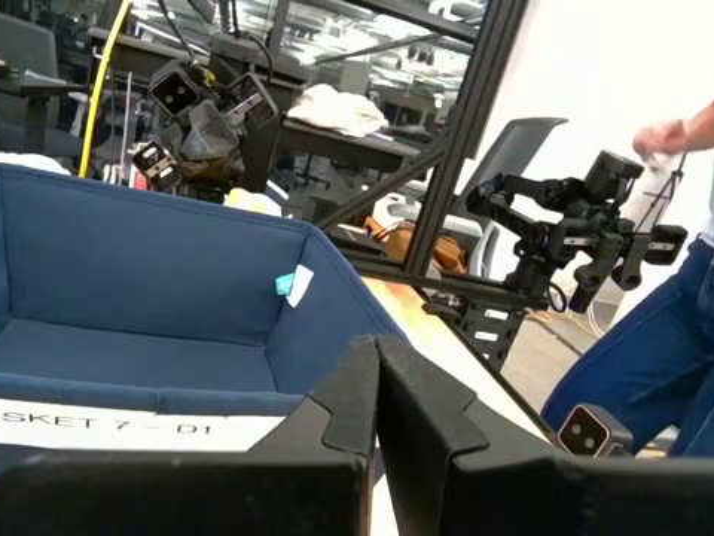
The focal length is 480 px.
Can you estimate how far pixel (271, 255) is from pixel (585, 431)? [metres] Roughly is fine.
~0.36 m
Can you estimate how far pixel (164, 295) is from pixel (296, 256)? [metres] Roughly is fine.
~0.13 m
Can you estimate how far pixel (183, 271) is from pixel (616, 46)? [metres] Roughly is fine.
~3.79 m
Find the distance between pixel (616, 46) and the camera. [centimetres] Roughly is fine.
~337 cm
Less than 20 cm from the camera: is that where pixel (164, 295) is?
no
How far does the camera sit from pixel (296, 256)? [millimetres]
~464 mm
